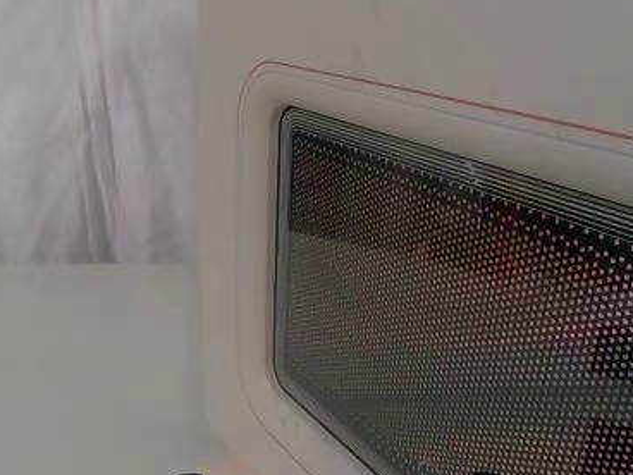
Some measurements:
Prompt: Give me the depth of pixel (441,86). Use m. Tell me briefly.
Response: 0.186 m from the camera.

Prompt: For my depth test, please say which of pixel (375,188) and pixel (518,85) is the farther object. Answer in a sentence.
Response: It's pixel (375,188).

Prompt: Which one is deeper in the image, pixel (609,240) or pixel (260,226)? Answer in a sentence.
Response: Pixel (260,226) is further.

